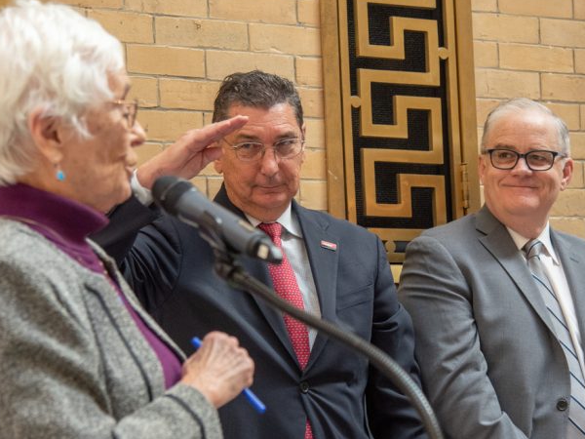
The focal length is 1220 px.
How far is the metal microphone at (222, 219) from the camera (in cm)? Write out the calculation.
Edge pixels: (156, 178), (279, 263)
True span parallel to the image plane ≈ 21.3 cm
Span in the image = sqrt((279 - 156)^2 + (263 - 178)^2) = 150 px
Distance from the camera = focal length * true span / span in the image = 1220 * 21.3 / 150 = 173.2 cm
